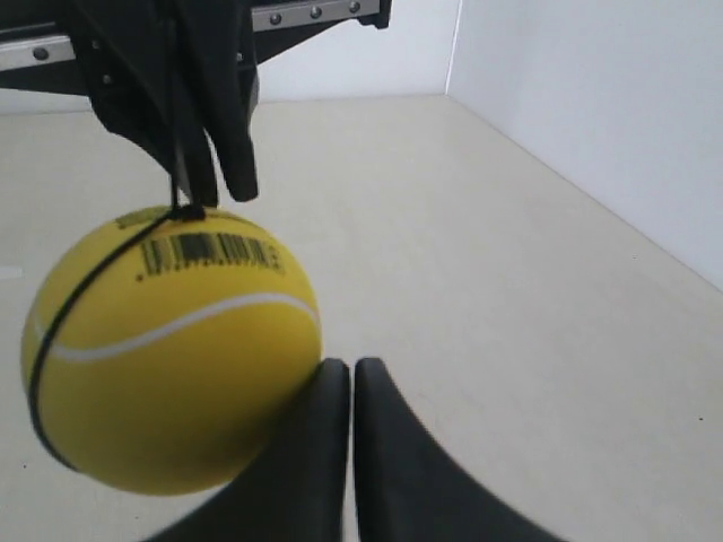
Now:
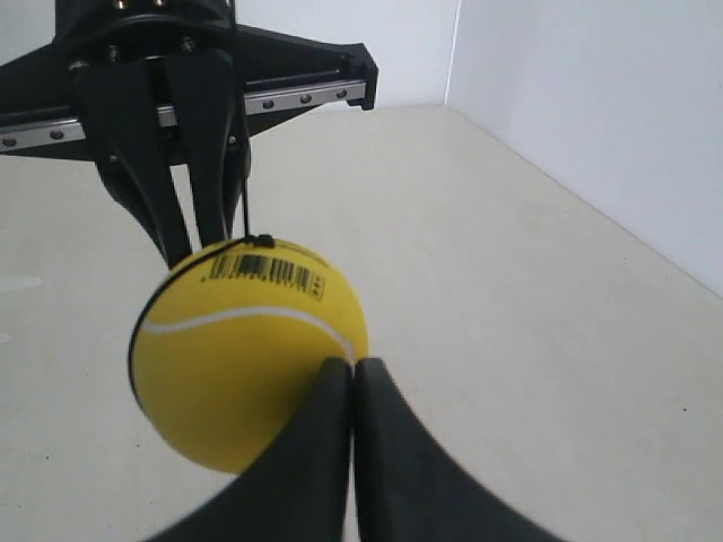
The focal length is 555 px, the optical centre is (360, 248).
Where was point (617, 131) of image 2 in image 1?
[627, 126]
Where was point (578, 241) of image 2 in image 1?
[585, 239]
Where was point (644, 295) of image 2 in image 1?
[654, 297]
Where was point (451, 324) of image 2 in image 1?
[455, 325]
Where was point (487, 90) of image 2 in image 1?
[491, 80]
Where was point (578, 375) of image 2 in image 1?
[589, 382]
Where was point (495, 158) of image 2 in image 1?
[498, 151]
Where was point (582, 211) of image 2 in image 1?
[588, 208]
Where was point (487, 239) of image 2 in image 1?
[491, 236]
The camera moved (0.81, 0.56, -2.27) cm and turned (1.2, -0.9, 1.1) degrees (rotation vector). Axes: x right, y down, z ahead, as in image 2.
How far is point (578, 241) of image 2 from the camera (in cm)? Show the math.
Same point in image 1: (585, 239)
Lens distortion: small
With the camera's turn undone = (585, 239) rotated by (-1.2, 0.9, -1.1) degrees = (595, 246)
Disparity in x = 595 − 578 = 17 px
Pixels from centre = 595 − 360 = 235 px
Depth = (focal length × move right − pixels from centre × move ahead) / disparity = (555 × 0.81 − 235 × (-2.27)) / 17 = (449.55 − (-533.45)) / 17 = 983 / 17 = 57.8 cm
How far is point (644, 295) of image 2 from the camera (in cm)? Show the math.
Same point in image 1: (654, 297)
Lens distortion: small
With the camera's turn undone = (654, 297) rotated by (-1.2, 0.9, -1.1) degrees = (667, 303)
Disparity in x = 667 − 644 = 23 px
Pixels from centre = 667 − 360 = 307 px
Depth = (focal length × move right − pixels from centre × move ahead) / disparity = (555 × 0.81 − 307 × (-2.27)) / 23 = (449.55 − (-696.89)) / 23 = 1146.44 / 23 = 49.8 cm
